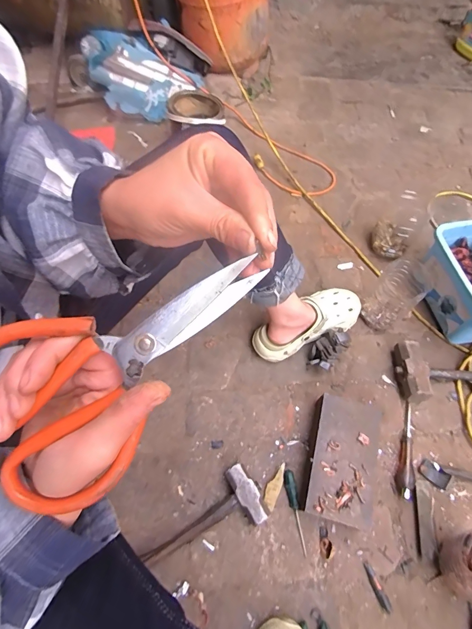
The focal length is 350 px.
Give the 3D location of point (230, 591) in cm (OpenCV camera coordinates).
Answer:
(-0.9, 46.6, 59.0)

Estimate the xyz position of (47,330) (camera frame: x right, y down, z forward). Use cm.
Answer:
(-11.0, 0.9, 20.5)

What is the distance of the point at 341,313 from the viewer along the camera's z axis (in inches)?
31.52

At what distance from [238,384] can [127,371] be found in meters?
0.592

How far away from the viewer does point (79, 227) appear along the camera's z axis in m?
0.282

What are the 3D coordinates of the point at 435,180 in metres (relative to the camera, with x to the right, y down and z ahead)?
(0.632, -0.425, 1.110)

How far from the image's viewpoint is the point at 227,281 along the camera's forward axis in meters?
0.212

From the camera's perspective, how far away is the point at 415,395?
74.2 centimetres

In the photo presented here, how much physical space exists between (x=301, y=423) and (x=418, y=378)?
26.9 cm

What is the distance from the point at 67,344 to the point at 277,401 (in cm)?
60.8

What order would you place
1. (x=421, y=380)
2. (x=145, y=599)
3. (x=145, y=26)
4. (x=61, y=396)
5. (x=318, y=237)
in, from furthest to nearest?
(x=145, y=26) → (x=318, y=237) → (x=421, y=380) → (x=145, y=599) → (x=61, y=396)

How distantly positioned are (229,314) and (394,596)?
62.3 centimetres

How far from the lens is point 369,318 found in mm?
843

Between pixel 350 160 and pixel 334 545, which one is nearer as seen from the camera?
pixel 334 545

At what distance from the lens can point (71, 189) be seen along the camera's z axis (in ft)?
0.899

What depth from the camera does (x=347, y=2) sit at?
1.448 metres

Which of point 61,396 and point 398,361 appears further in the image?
point 398,361

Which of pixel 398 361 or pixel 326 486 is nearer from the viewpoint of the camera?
pixel 326 486

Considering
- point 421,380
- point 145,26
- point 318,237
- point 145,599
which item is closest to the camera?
point 145,599

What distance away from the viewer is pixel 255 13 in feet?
3.729

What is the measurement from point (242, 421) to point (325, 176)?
0.779m

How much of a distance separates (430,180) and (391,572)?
3.474ft

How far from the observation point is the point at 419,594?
603mm
